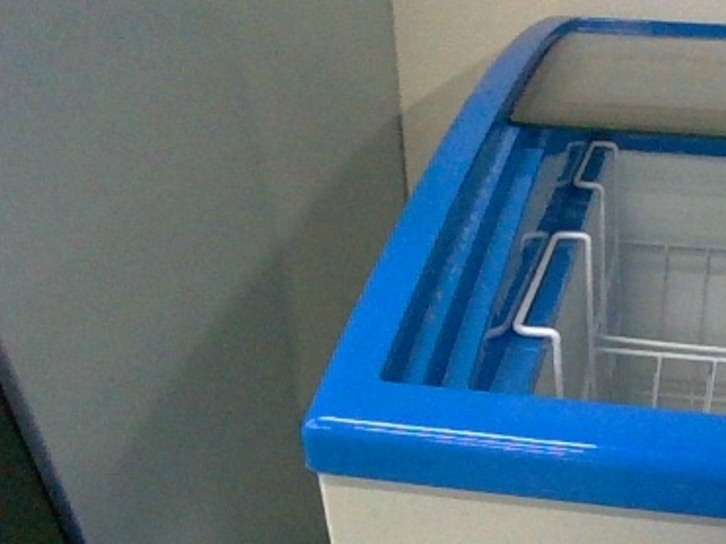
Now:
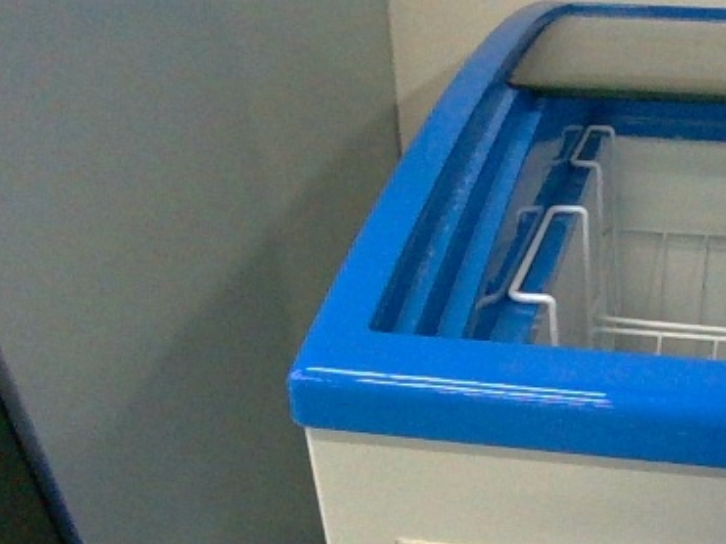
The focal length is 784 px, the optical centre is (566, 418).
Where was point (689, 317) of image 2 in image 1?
[690, 336]
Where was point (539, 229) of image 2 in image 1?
[543, 258]
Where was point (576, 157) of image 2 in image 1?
[579, 177]
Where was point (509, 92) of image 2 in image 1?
[511, 130]
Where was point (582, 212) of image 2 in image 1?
[585, 238]
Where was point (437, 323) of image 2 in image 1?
[445, 365]
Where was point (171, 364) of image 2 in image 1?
[181, 386]
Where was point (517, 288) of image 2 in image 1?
[522, 321]
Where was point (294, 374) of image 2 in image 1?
[309, 423]
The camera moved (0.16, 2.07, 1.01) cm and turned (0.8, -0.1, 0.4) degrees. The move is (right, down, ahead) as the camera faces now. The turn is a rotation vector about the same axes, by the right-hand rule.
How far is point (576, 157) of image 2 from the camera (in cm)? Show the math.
Same point in image 1: (579, 177)
Lens distortion: small
With the camera's turn undone = (579, 177) rotated by (-0.8, 0.1, -0.4) degrees = (579, 189)
Disparity in y = 189 − 157 = 32 px
Pixels from centre = 189 − 418 = -229 px
Depth = (focal length × move down − pixels from centre × move ahead) ÷ disparity = (784 × 2.07 − (-229) × 1.01) ÷ 32 = (1622.88 − (-231.29)) ÷ 32 = 1854.17 ÷ 32 = 57.9 cm
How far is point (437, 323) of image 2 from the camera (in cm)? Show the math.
Same point in image 1: (445, 365)
Lens distortion: small
With the camera's turn undone = (445, 365) rotated by (-0.8, 0.1, -0.4) degrees = (446, 377)
Disparity in y = 377 − 323 = 54 px
Pixels from centre = 377 − 418 = -41 px
Depth = (focal length × move down − pixels from centre × move ahead) ÷ disparity = (784 × 2.07 − (-41) × 1.01) ÷ 54 = (1622.88 − (-41.41)) ÷ 54 = 1664.29 ÷ 54 = 30.8 cm
